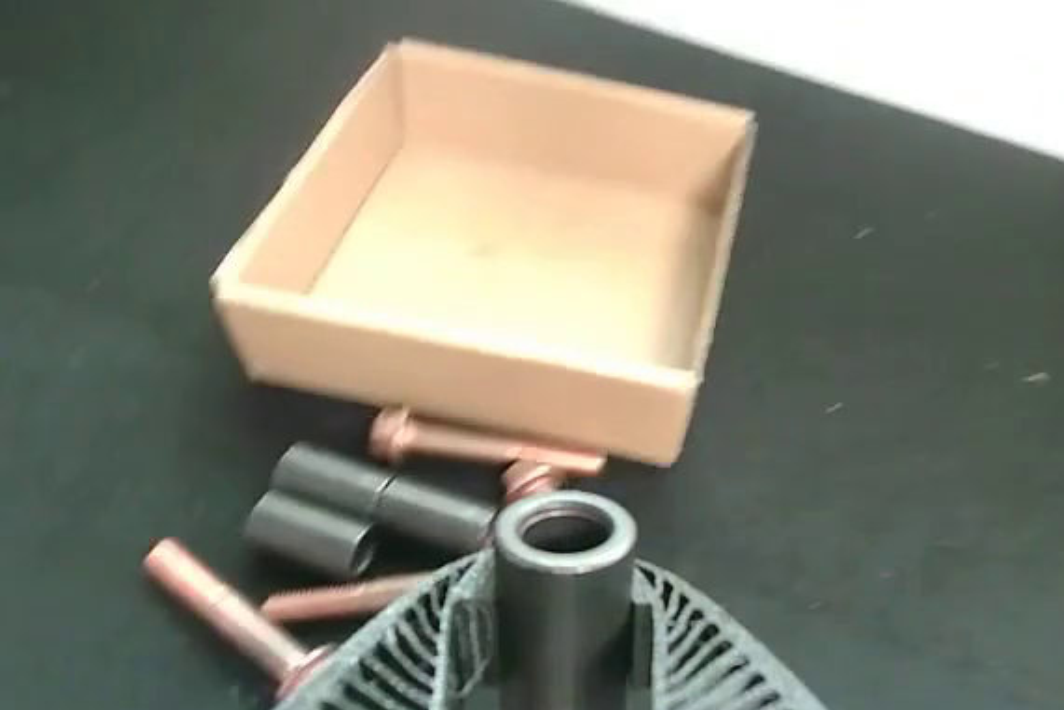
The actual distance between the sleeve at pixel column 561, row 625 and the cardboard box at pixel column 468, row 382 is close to 162mm.
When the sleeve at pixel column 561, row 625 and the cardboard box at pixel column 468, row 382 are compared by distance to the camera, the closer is the sleeve.
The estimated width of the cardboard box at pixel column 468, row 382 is 163mm.
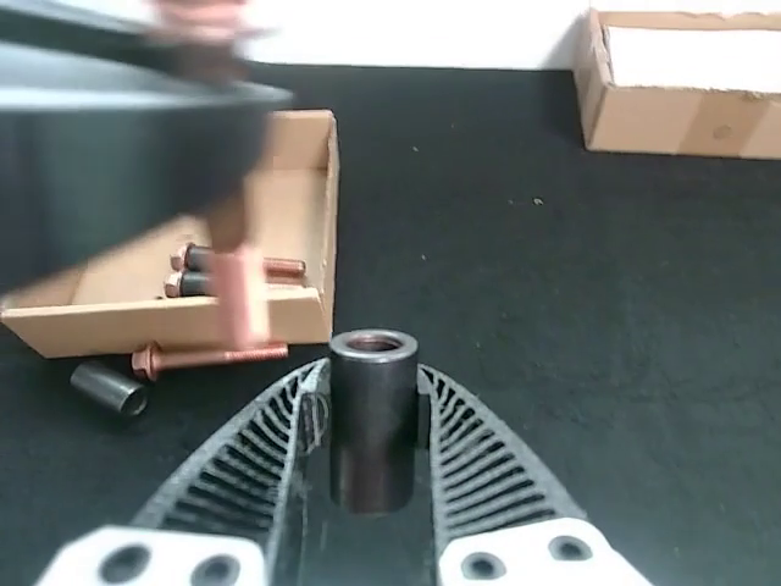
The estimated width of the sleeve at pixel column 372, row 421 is 20mm.
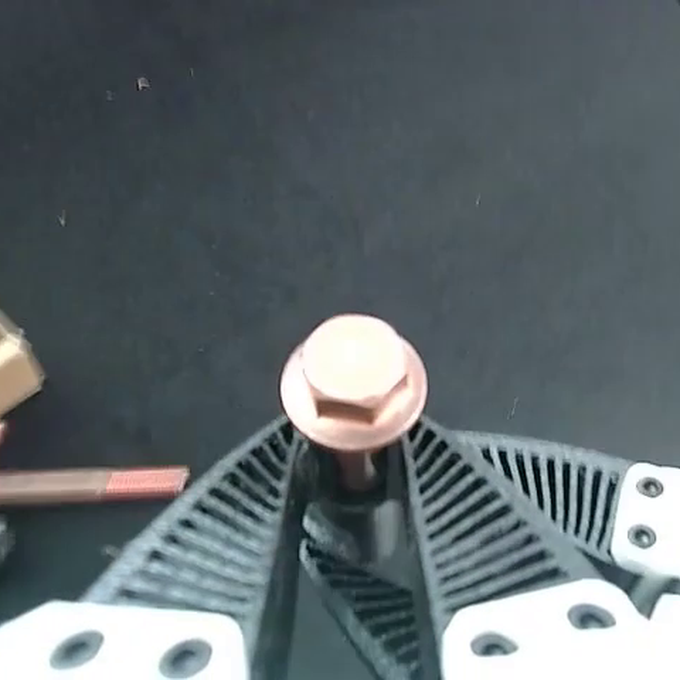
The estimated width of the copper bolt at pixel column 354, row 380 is 23mm.
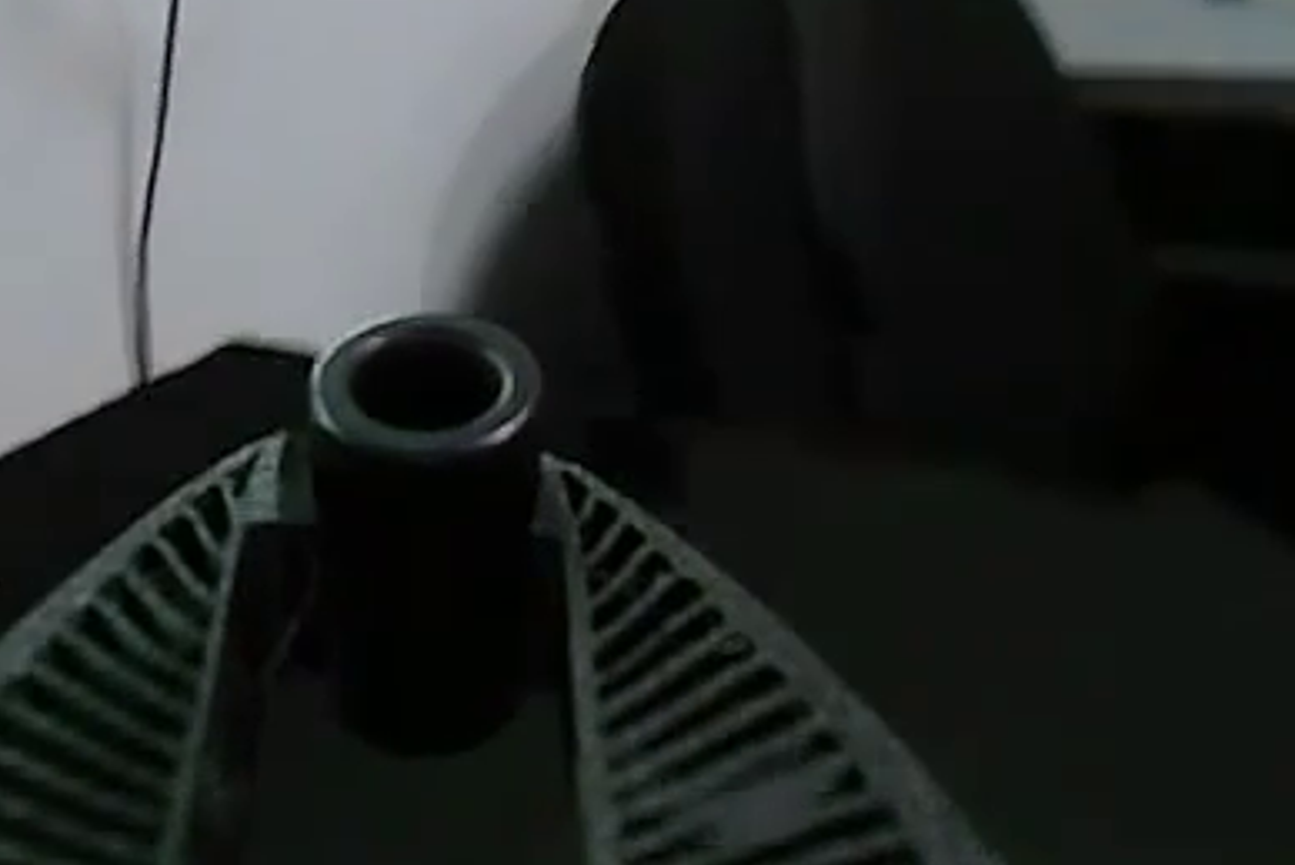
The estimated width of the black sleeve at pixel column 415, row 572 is 17mm.
